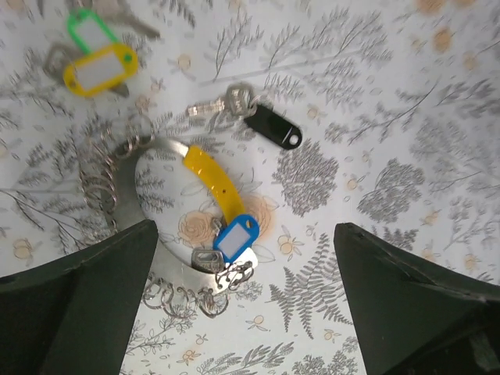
(1) Is the gripper pointing at the blue-tagged key near x=242, y=232 tightly enough, meaning within 35 mm? Return a boolean.
Solution: False
(2) How far left or right should I steer the arm to line up with the black-tagged key near x=266, y=123? [mm] Number only. Use signs: + is left.
Solution: -16
(3) what's the side-to-side gap from the fingers to the yellow-tagged key near x=105, y=68
[mm] Number only. Count left as positive.
Solution: +93
(4) how far till the fingertips are even with the black-tagged key near x=266, y=123
[mm] Number only.
Solution: 108
(5) How far from the tips of my gripper is the green-tagged key near x=87, y=29? [mm] Number only.
Solution: 167
